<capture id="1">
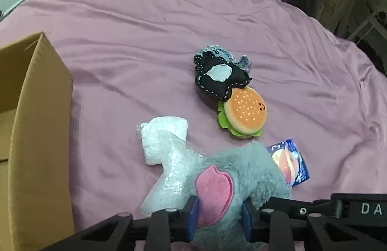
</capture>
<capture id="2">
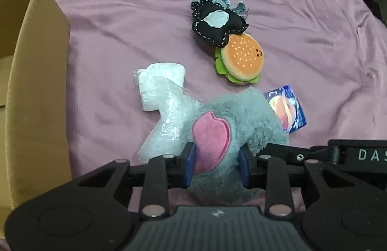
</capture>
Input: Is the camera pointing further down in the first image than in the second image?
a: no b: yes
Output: a
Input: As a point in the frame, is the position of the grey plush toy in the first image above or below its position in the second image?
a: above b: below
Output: b
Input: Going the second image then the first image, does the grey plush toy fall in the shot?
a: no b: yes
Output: b
